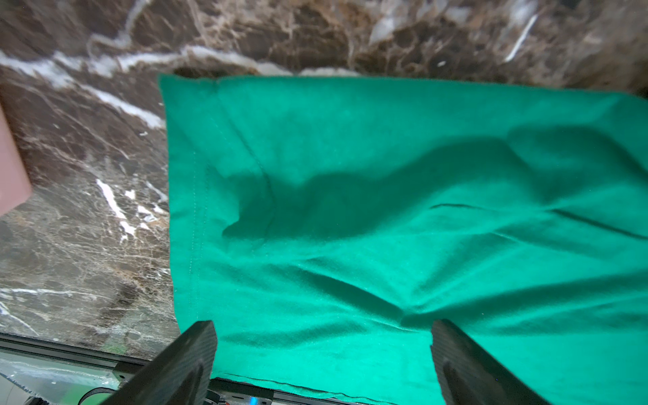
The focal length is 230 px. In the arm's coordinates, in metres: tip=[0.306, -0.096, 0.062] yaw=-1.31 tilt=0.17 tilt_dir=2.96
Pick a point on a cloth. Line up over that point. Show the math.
Cloth: pixel (376, 207)
Going straight down, the gripper lands at: (328, 241)
Offset right in the picture ≈ 0.022 m
Offset up in the picture ≈ 0.037 m
Picture right, in the arm's axes = (cos(yaw), sin(yaw)) = (cos(-1.31), sin(-1.31)) = (0.258, -0.966)
Picture up, in the arm's axes = (-sin(yaw), cos(yaw)) = (0.966, 0.258)
Move = offset right · picture right + offset up · picture up = 0.022 · (0.258, -0.966) + 0.037 · (0.966, 0.258) = (0.041, -0.012) m
Goal = tip + move = (0.306, -0.096) + (0.041, -0.012) = (0.347, -0.108) m
Distance to move = √(0.041² + (-0.012)²) = 0.043 m
Lined up before the move (within 0.02 m)? 0.043 ≥ 0.02, so no
